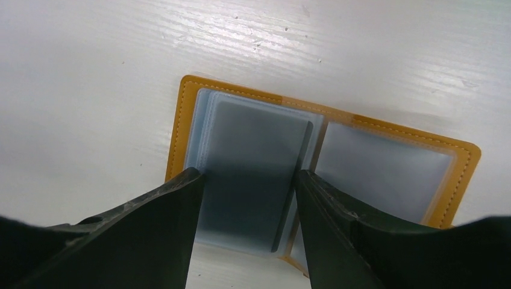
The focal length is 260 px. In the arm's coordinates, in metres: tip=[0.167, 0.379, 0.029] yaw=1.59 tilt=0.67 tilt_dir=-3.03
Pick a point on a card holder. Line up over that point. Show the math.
Card holder: at (252, 135)
Going straight down, the gripper lands at: (249, 173)
Gap right in the picture ≈ 0.001 m
Gap up in the picture ≈ 0.023 m
Picture right, in the arm's axes = (cos(yaw), sin(yaw)) = (cos(1.59), sin(1.59)) = (-0.019, 1.000)
Picture up, in the arm's axes = (-sin(yaw), cos(yaw)) = (-1.000, -0.019)
Move = gap right * picture right + gap up * picture up = 0.001 * (-0.019, 1.000) + 0.023 * (-1.000, -0.019) = (-0.023, 0.001) m
Goal = tip + move = (0.167, 0.379) + (-0.023, 0.001) = (0.144, 0.380) m
Length of the move = sqrt((-0.023)^2 + 0.001^2) = 0.023 m
Lined up already (within 0.02 m)? 0.023 >= 0.02, so no
